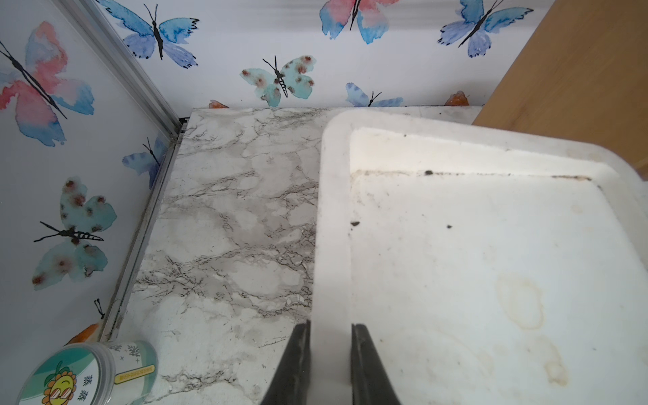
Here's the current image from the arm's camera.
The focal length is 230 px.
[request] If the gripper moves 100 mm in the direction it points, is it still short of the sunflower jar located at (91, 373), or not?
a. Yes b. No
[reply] b
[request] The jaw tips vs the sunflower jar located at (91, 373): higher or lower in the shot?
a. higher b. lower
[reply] a
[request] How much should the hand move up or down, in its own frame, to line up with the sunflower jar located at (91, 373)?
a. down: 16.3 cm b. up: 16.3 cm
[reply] a
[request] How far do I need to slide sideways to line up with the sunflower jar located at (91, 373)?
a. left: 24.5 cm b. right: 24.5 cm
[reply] a
